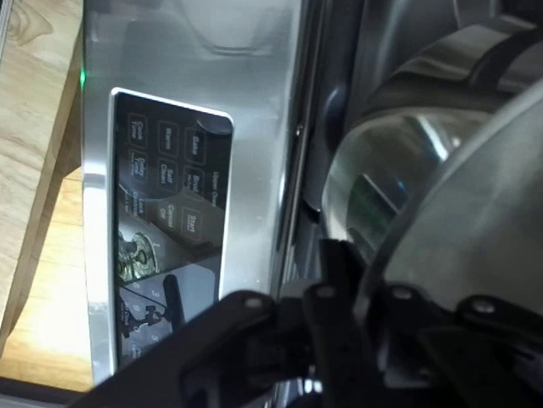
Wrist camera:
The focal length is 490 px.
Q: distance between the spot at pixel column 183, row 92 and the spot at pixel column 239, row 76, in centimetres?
It's about 3.5 cm.
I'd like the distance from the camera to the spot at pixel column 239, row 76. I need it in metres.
Somewhere near 0.253 m.
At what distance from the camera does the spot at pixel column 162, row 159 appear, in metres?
The camera is 0.292 m from the spot at pixel column 162, row 159.
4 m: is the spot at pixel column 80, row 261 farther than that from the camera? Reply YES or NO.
NO.
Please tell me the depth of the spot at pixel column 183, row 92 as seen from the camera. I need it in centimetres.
The depth is 26.9 cm.
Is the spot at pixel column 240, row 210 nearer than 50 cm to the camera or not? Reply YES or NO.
YES.
